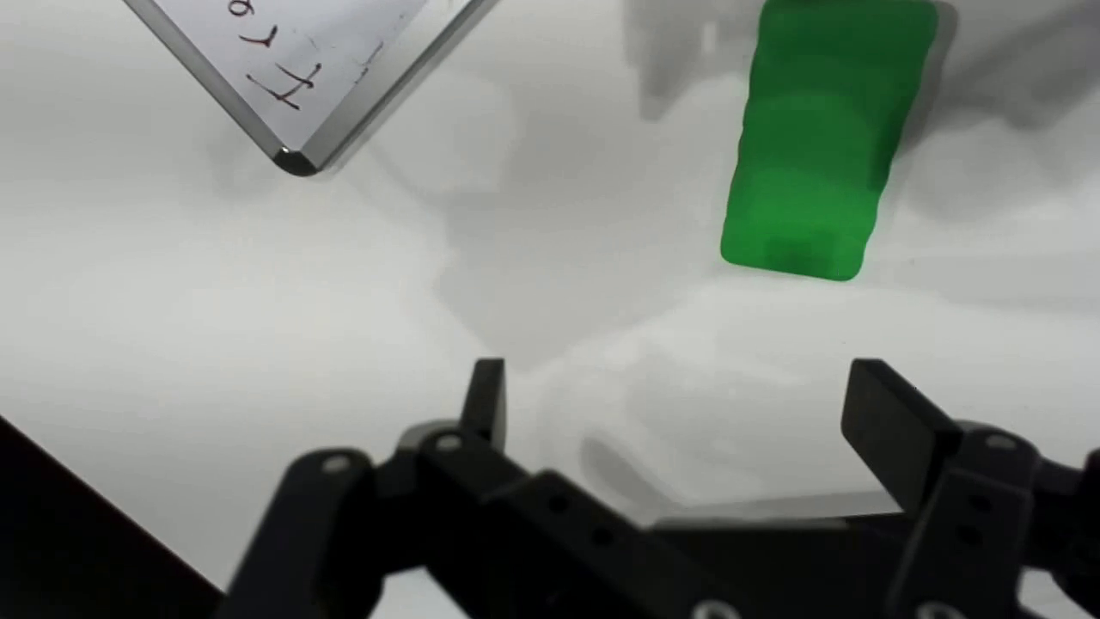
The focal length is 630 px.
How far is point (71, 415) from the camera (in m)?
0.56
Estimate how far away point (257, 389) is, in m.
0.45
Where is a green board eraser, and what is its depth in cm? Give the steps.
Pixel: (842, 48)
Edge pixels: (743, 117), (897, 144)
Size in the image = sqrt((897 - 743)^2 + (144 - 117)^2) = 156 px
Physical size ≈ 5.4 cm
Distance from the camera = focal length * physical size / size in the image = 630 * 5.4 / 156 = 21.8 cm
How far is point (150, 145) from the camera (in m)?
0.36
